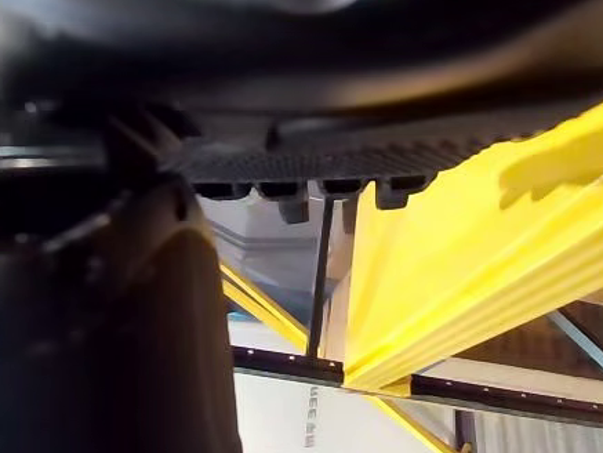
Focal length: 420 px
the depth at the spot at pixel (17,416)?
0.037 m.
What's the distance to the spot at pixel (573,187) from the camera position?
0.183 m.
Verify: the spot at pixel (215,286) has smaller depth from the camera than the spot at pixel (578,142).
Yep.
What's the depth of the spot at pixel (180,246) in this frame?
0.056 m.
